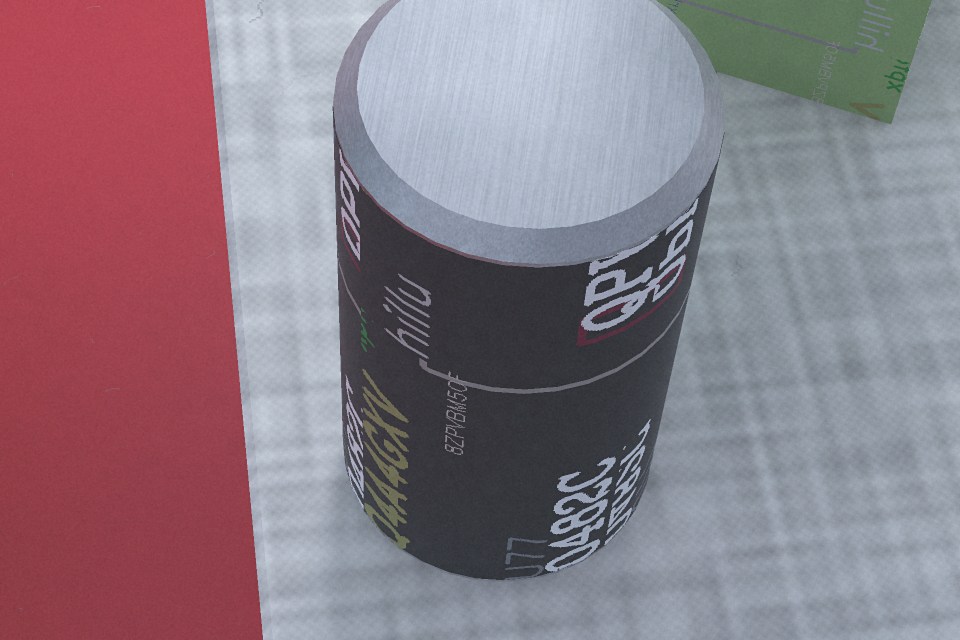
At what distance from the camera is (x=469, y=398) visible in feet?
1.20

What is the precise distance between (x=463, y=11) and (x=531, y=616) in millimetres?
135

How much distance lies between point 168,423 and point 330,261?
2.669ft

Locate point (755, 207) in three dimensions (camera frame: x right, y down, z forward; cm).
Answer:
(6.5, -2.6, 48.4)

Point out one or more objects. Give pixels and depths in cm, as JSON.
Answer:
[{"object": "can", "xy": [514, 268], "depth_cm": 32.9}]

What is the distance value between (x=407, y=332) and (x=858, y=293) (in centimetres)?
15.2

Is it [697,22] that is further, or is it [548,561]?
[697,22]

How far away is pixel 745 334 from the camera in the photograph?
0.46 metres

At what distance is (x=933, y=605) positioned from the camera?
42.9cm

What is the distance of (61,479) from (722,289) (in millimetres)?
835

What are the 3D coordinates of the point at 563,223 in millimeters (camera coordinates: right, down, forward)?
(13, -15, 328)

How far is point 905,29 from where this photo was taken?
0.47 m

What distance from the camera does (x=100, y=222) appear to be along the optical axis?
1346 mm

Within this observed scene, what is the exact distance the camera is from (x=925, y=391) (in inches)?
18.01

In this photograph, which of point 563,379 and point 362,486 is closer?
point 563,379

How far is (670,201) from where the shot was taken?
1.094 feet

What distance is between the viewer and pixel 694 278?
472mm

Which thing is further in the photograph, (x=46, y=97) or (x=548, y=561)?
(x=46, y=97)
